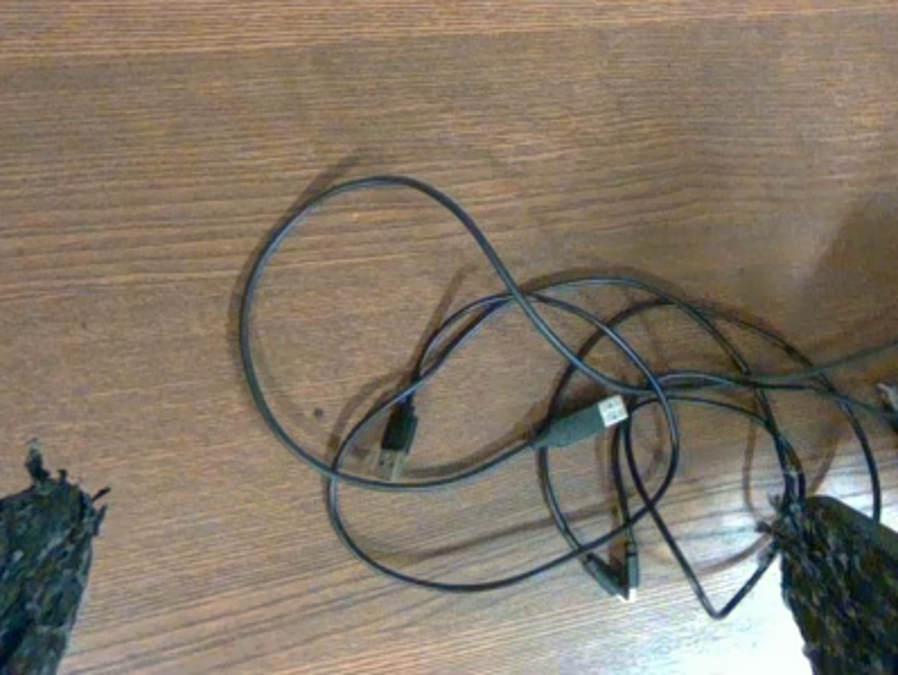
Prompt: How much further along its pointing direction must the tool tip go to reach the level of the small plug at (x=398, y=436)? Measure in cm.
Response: about 19.8 cm

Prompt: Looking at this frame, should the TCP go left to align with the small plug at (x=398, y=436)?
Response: yes

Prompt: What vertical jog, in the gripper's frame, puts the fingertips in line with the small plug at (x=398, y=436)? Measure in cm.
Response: down 14.5 cm

